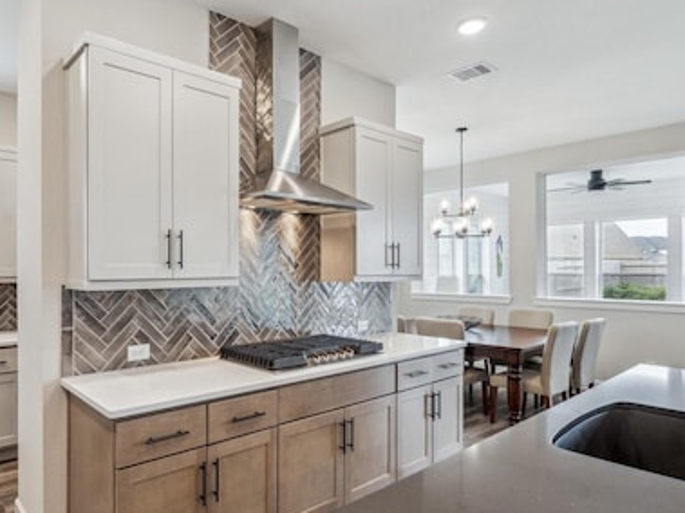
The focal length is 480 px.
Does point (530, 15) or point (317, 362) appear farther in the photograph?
point (530, 15)

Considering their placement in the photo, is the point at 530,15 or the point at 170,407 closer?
the point at 170,407

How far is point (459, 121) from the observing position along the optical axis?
18.3 ft

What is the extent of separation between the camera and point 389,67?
3.94 meters

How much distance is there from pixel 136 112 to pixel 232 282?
3.14 ft

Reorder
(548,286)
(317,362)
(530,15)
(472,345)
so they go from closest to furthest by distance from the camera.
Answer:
(317,362) < (530,15) < (472,345) < (548,286)

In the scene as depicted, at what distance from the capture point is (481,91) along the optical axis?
469 cm

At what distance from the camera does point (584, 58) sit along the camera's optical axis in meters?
4.10

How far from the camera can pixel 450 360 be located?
3.50 m

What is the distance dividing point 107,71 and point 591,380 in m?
5.46

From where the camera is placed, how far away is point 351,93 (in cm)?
392

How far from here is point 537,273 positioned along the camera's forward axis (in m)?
6.83

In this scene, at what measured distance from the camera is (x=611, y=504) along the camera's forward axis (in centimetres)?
108

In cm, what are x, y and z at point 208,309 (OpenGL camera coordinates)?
(-79, -32, -273)

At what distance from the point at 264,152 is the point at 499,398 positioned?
429 cm

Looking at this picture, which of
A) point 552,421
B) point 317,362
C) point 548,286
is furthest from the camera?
point 548,286

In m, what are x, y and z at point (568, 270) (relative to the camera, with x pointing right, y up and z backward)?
(3.36, -0.25, -8.25)

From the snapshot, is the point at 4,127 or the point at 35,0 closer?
the point at 35,0

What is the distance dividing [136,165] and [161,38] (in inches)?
37.2

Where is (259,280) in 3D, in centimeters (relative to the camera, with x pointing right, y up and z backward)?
(-55, -16, -304)

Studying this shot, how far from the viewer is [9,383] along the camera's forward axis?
305 centimetres

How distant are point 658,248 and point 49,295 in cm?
817

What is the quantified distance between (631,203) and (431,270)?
3.02 metres
